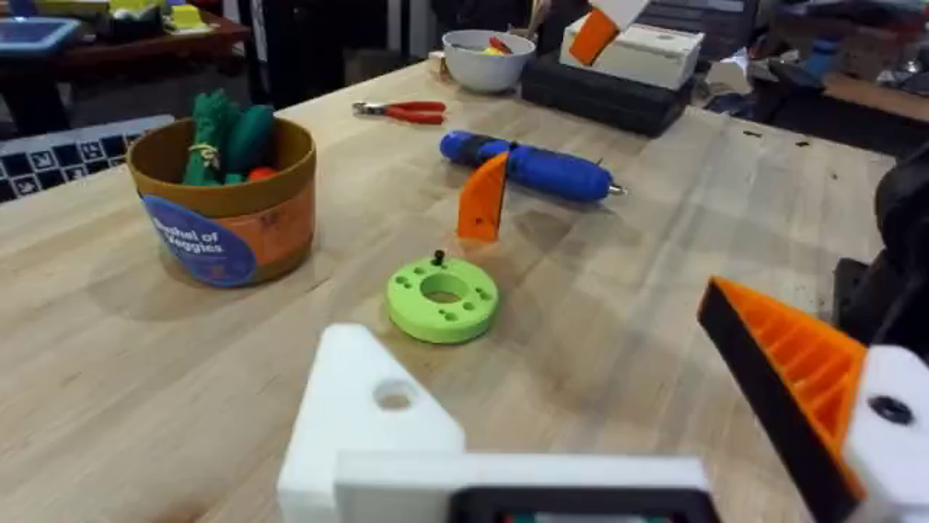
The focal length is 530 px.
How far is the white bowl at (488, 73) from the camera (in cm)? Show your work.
Physical size: about 12.3 cm
Edges: (445, 57), (523, 65)
Apparent size = sqrt((523 - 445)^2 + (65 - 57)^2) = 78 px
Depth = focal length * physical size / apparent size = 530 * 12.3 / 78 = 83.6 cm
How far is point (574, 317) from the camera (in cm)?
43.4
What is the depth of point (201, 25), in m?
1.440
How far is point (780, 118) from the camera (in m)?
1.424
